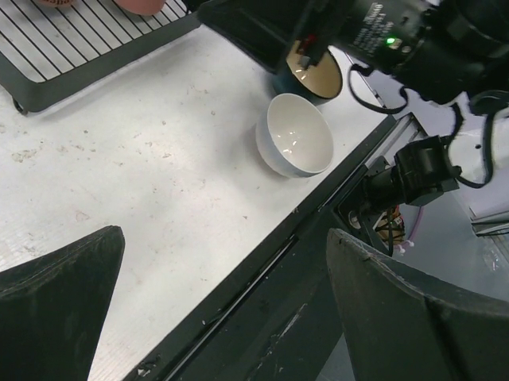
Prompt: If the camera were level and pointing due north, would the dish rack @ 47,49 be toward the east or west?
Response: west

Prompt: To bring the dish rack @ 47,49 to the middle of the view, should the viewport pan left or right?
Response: left

